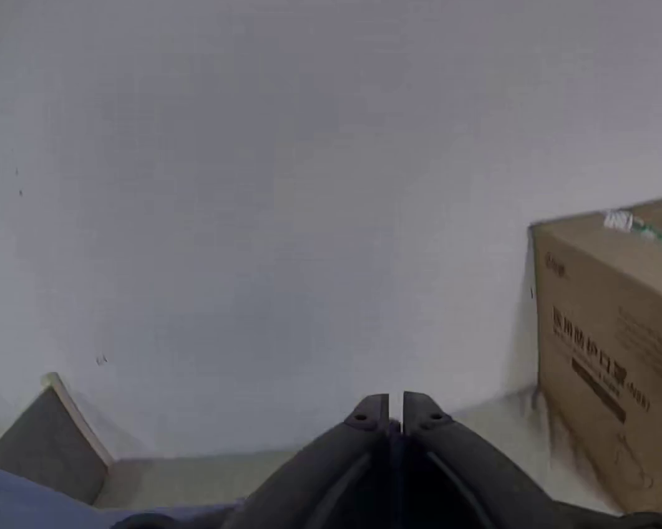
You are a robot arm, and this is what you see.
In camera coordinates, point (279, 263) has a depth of 81.3 centimetres.
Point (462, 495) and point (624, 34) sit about 107.0 centimetres from each other.
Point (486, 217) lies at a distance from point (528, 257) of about 16.2 centimetres.
